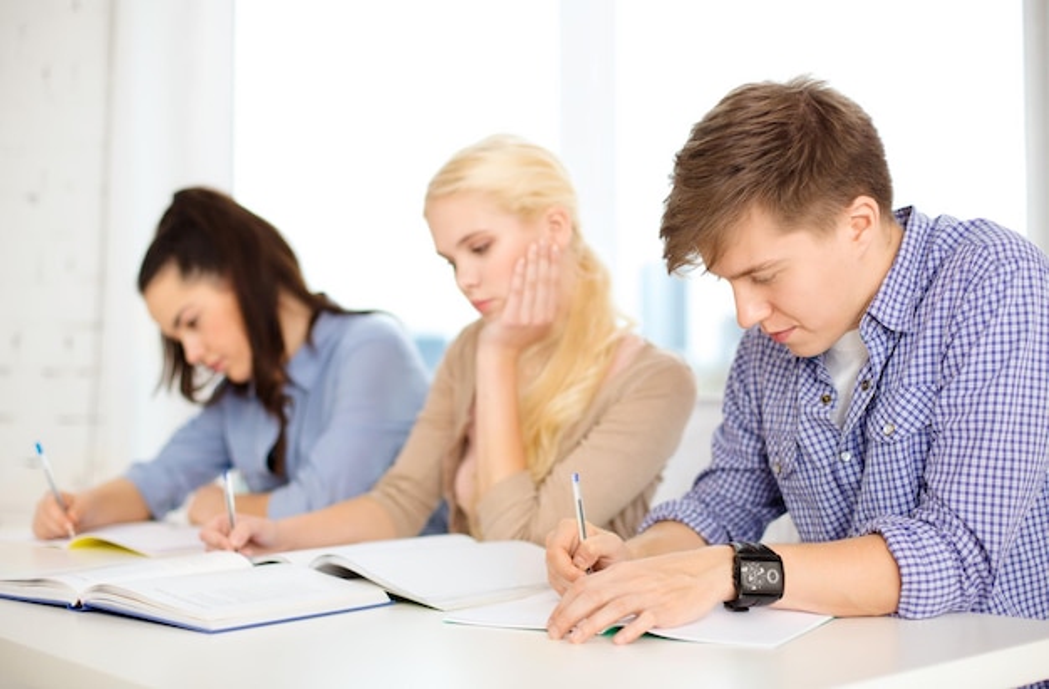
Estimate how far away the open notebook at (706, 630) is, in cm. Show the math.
Opposite edges: (460, 610), (804, 635)
Real size ~ 31.5 cm
Size in the image = sqrt((804 - 460)**2 + (635 - 610)**2) = 345 px
Focal length ~ 1190 px
Depth = focal length * real size / size in the image = 1190 * 31.5 / 345 = 108.7 cm
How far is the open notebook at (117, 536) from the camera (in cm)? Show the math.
Opposite edges: (49, 541), (202, 541)
Real size ~ 24.3 cm
Size in the image = 202 - 49 = 153 px
Depth = focal length * real size / size in the image = 1190 * 24.3 / 153 = 189.0 cm
